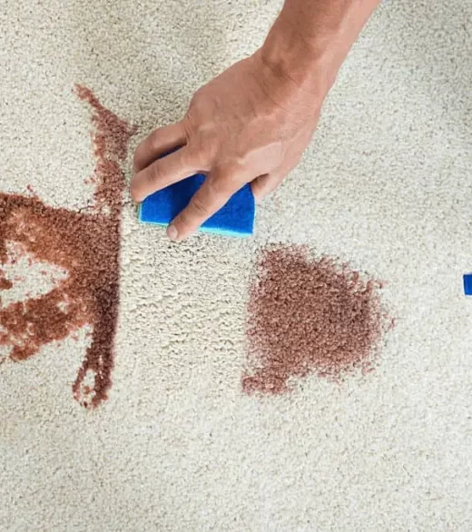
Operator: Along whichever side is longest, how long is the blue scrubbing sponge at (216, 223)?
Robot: About 9.5 cm
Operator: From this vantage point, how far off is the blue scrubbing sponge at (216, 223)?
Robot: About 86.0 cm
